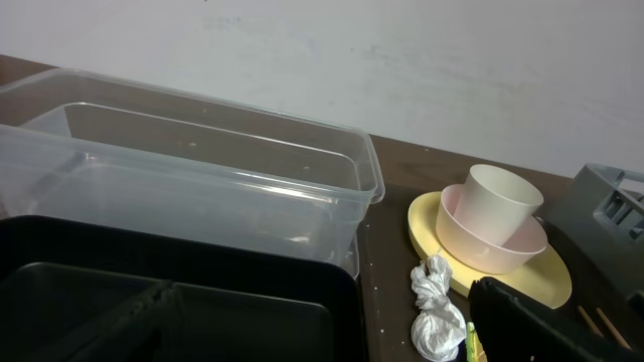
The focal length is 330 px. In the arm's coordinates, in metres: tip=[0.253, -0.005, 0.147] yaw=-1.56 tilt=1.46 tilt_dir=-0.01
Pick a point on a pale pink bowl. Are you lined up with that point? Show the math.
Pale pink bowl: at (495, 259)
Going straight down, the gripper lands: below the picture
Error right in the picture ~ 0.211 m
Error up in the picture ~ 0.179 m
Picture right, in the arm's axes = (cos(yaw), sin(yaw)) = (cos(-1.56), sin(-1.56)) = (0.011, -1.000)
Picture up, in the arm's axes = (-sin(yaw), cos(yaw)) = (1.000, 0.011)
Move = error right * picture right + error up * picture up = 0.211 * (0.011, -1.000) + 0.179 * (1.000, 0.011) = (0.181, -0.209) m
Goal = tip + move = (0.253, -0.005) + (0.181, -0.209) = (0.434, -0.214) m
Length of the move = sqrt(0.181**2 + (-0.209)**2) = 0.276 m
Lined up (within 0.02 m)? 0.276 >= 0.02, so no
